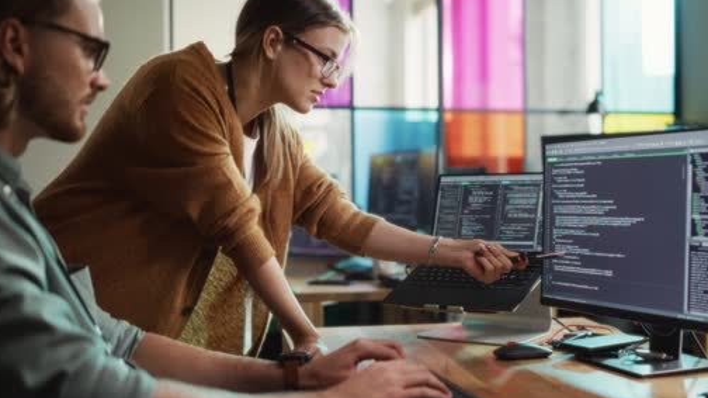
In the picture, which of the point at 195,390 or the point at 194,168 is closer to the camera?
the point at 195,390

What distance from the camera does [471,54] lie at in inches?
181

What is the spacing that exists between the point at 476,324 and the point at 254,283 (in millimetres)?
589

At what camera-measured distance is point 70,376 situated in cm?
94

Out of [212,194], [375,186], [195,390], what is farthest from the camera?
[375,186]

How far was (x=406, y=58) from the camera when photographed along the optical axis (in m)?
4.54

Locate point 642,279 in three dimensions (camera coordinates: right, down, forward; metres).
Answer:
(0.55, 0.15, 1.53)

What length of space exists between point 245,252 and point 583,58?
11.2ft

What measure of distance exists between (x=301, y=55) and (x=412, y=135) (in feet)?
8.52

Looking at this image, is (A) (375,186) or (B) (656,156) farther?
(A) (375,186)

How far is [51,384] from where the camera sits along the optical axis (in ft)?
3.06

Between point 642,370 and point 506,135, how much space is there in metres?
3.20

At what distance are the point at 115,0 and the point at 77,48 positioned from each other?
312cm

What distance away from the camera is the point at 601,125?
4.58 metres

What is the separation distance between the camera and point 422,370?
49.4 inches

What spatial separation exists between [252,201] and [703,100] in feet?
11.8

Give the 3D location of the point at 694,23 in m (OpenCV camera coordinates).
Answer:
(1.98, -1.02, 4.68)

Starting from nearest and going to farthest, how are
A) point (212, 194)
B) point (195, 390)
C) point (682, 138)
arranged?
1. point (195, 390)
2. point (682, 138)
3. point (212, 194)

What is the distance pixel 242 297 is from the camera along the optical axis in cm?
207

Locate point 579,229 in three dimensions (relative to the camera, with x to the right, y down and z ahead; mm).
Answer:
(470, 64, 1694)

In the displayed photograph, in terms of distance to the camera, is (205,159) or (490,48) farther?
(490,48)

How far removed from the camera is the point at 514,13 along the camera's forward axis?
4.66 metres

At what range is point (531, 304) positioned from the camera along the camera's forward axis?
1980 mm
